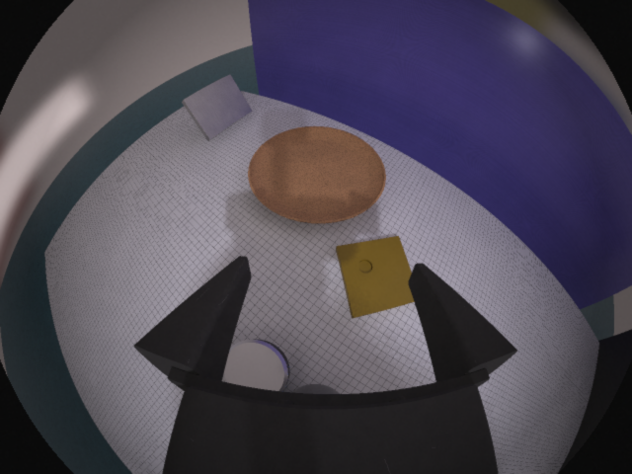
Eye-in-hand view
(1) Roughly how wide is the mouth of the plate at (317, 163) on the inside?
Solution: 256 mm
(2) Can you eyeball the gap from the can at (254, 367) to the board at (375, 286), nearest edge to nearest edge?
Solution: 105 mm
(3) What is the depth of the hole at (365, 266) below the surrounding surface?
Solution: 6 mm
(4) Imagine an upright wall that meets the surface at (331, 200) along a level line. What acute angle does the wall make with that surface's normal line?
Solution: 0°
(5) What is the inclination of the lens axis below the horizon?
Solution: 63°
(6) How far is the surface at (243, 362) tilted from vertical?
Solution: 90°
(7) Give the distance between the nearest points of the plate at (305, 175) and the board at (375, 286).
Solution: 36 mm
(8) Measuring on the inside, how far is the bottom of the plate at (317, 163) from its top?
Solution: 19 mm
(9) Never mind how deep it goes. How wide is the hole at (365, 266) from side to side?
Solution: 22 mm
